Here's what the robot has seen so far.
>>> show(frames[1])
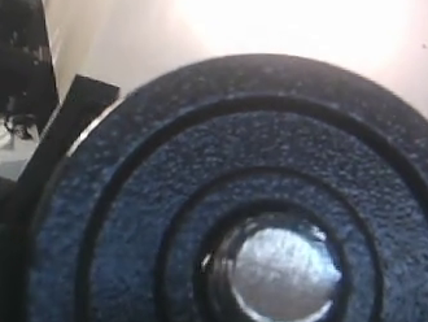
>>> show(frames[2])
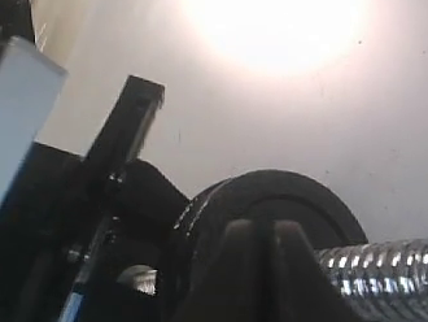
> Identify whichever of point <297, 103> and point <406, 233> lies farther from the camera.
Point <297, 103>
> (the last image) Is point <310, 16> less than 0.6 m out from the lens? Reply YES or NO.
YES
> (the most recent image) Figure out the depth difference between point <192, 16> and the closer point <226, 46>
0.083 m
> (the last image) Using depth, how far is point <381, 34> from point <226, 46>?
0.175 m
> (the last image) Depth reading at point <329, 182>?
0.301 m
